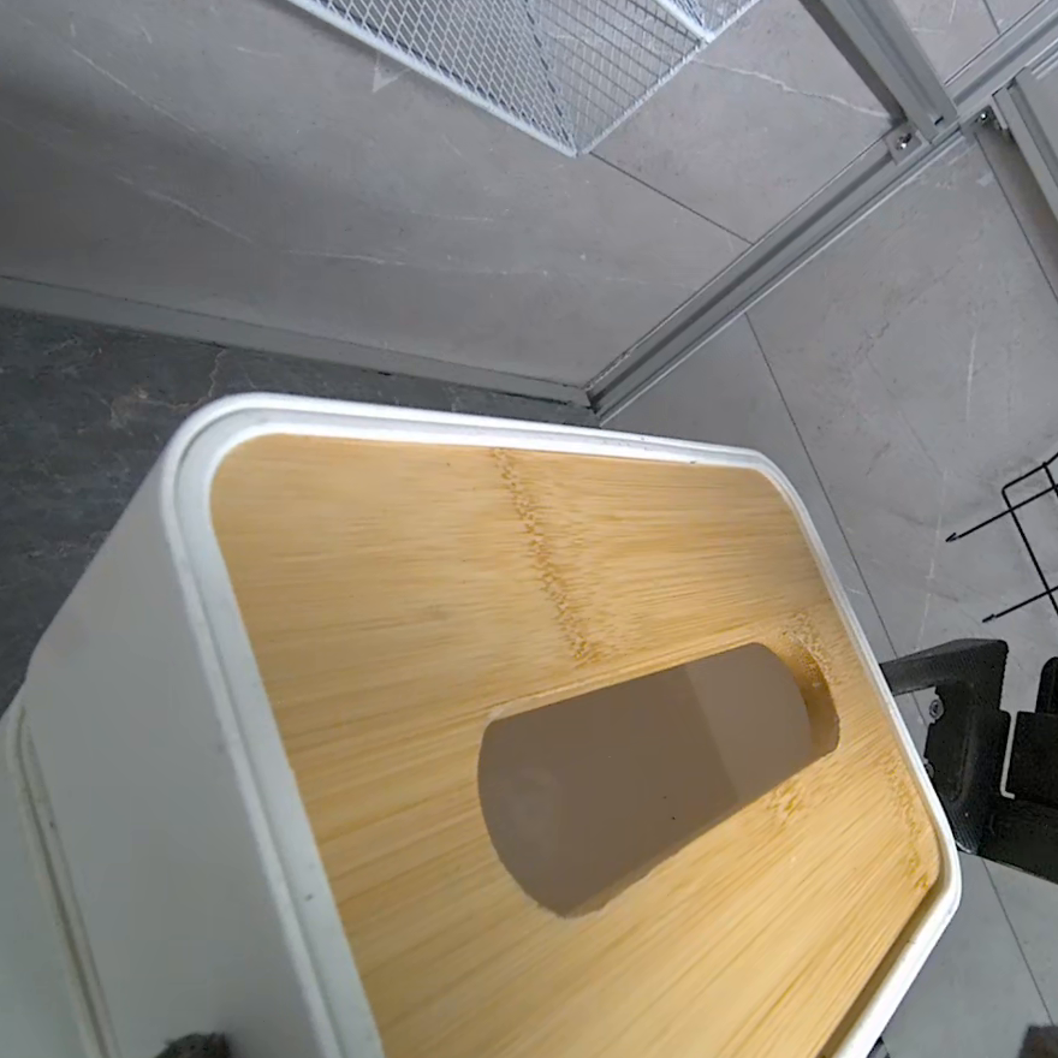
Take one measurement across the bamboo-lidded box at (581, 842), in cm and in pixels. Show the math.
True size ≈ 17.8 cm
Edges: (77, 1001), (907, 740)
Size in pixels = sqrt((907 - 77)^2 + (1001 - 740)^2) = 870 px
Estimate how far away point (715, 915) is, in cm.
13.6
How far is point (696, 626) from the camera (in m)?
0.17
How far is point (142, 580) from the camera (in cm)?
9.7
